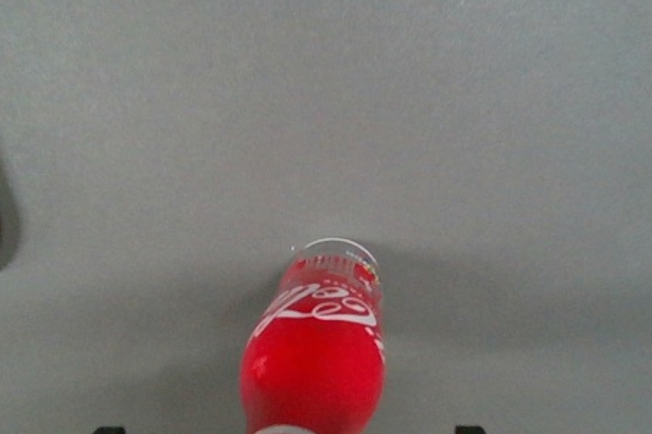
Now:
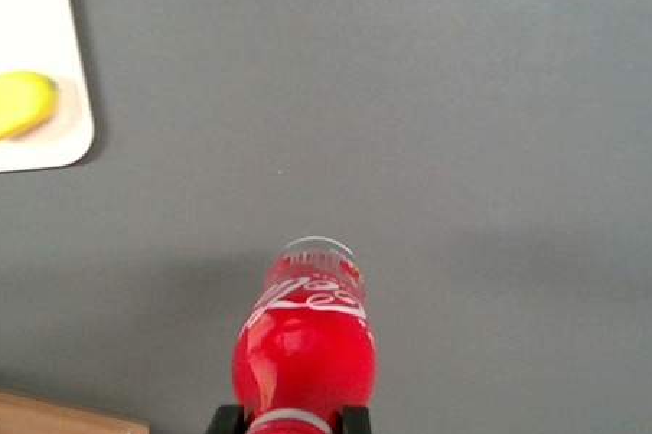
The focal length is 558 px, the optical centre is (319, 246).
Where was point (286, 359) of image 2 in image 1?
moved
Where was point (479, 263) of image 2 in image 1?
[649, 348]
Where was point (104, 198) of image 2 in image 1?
[32, 318]
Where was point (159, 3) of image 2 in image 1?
[63, 3]
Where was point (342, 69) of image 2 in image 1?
[373, 61]
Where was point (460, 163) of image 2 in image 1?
[598, 187]
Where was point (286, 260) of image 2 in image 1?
moved
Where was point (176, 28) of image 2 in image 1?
[95, 38]
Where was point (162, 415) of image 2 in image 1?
out of view
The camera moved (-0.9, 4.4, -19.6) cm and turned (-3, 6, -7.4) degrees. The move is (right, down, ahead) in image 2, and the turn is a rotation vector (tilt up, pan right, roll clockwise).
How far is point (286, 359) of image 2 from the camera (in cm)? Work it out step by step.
Same point in image 1: it moved, so can't triangulate
Depth by eye ≈ 16.6 cm
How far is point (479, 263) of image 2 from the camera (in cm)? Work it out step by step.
Same point in image 1: (649, 348)
Lens distortion: small
With the camera's turn undone = (649, 348) rotated by (3, -6, 7.4) degrees = (559, 349)
Disparity in y = 349 − 263 = 86 px
Pixels from centre = 349 − 246 = 103 px
Depth = (focal length × move down − pixels from centre × move ahead) / disparity = (558 × 4.4 − 103 × (-19.6)) / 86 = (2455.2 − (-2018.8)) / 86 = 4474 / 86 = 52.0 cm
